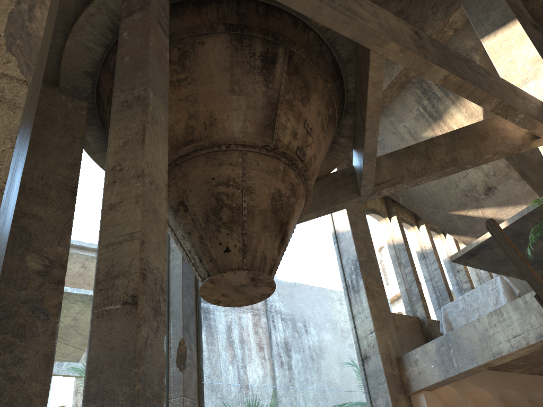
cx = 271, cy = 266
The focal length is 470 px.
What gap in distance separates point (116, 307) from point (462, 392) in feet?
26.2

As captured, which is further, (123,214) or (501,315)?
(501,315)

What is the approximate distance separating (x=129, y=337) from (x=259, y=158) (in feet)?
9.61

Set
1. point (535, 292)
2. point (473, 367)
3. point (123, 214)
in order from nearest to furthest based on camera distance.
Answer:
point (535, 292) < point (123, 214) < point (473, 367)

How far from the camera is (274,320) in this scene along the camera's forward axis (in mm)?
51127

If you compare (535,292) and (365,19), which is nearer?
(535,292)

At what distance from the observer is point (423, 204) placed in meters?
10.7

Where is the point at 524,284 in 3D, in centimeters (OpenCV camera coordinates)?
(448, 33, 825)

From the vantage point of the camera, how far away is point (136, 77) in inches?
141

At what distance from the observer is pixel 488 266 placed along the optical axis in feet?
35.0

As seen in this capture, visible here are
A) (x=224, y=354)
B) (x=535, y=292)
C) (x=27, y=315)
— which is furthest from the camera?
(x=224, y=354)

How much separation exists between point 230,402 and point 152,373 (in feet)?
148

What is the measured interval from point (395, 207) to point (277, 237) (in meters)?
7.01

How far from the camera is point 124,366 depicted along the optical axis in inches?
94.7

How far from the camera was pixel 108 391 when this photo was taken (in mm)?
2363

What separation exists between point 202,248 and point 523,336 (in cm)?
495

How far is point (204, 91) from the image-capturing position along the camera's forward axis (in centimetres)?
488

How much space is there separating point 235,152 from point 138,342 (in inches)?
113

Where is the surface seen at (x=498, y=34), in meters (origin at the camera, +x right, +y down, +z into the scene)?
(3.73, -3.80, 7.64)

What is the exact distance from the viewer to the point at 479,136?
6.83 meters

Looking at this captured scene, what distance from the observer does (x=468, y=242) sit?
34.2ft

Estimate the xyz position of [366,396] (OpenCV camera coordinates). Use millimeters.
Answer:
(8621, 11865, 42444)
